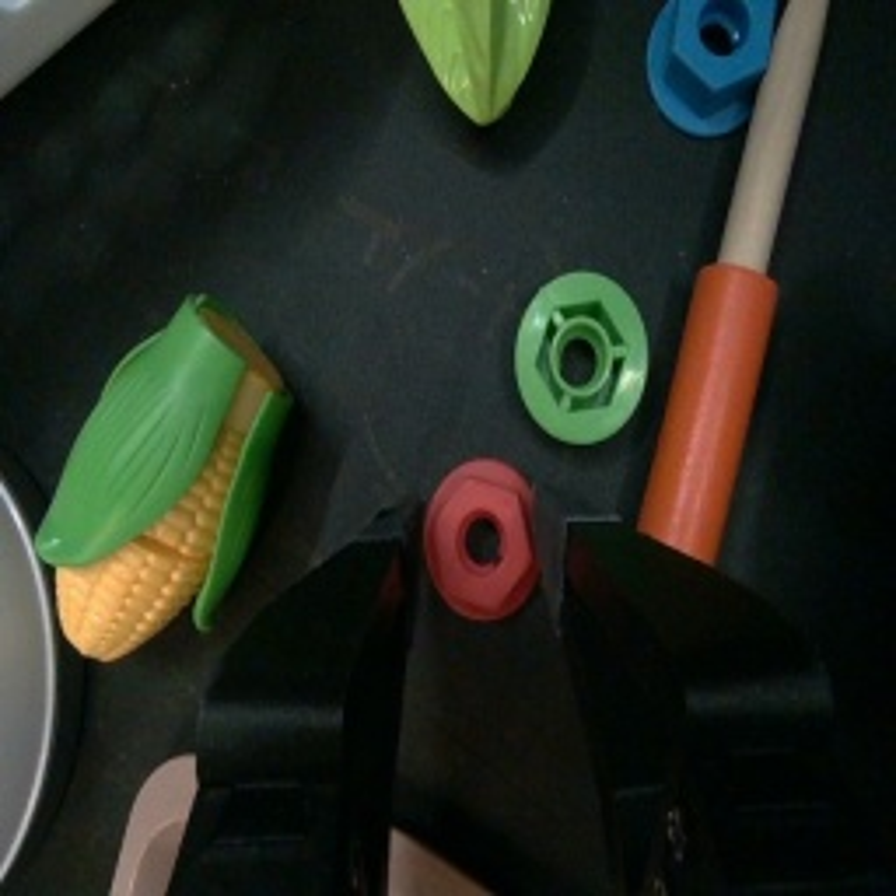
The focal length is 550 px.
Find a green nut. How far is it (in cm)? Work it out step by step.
Position in the image: (579, 341)
Opposite edges: (516, 358), (645, 358)
Span in pixels = 645 - 516 = 129 px
Real span ≈ 3.2 cm
Depth = focal length · real span / span in pixels = 550 · 3.2 / 129 = 13.6 cm
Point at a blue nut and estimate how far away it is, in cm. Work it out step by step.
Position in the image: (708, 61)
Opposite edges: (649, 68), (764, 68)
Span in pixels = 764 - 649 = 115 px
Real span ≈ 2.8 cm
Depth = focal length · real span / span in pixels = 550 · 2.8 / 115 = 13.4 cm
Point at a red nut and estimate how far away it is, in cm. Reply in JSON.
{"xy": [477, 533], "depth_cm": 14.9}
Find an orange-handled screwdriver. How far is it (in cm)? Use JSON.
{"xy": [698, 456], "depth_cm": 13.2}
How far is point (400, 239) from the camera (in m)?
0.158
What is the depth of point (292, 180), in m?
0.163
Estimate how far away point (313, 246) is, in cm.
16.1
